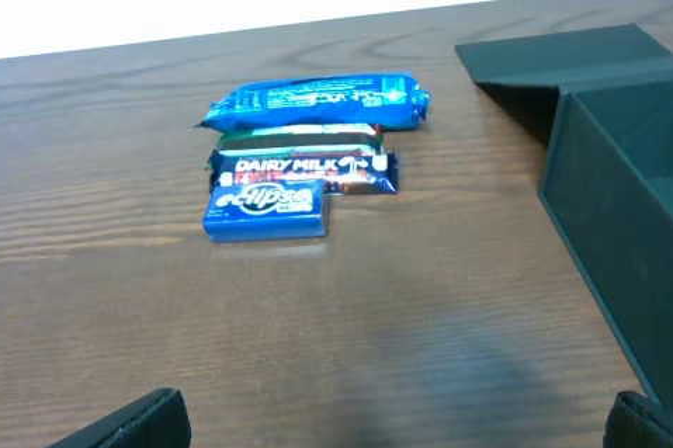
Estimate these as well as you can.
If this image were a map with north pointing up, which of the blue wrapper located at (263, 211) or the shiny blue foil packet located at (378, 99) would lie further north? -> the shiny blue foil packet
Sweeping the gripper from the image's left edge toward its right edge, which object does it meet first, the blue wrapper or the shiny blue foil packet located at (378, 99)? -> the blue wrapper
Were the blue wrapper swapped with the shiny blue foil packet located at (378, 99), would the blue wrapper move toward the right side of the frame? -> yes
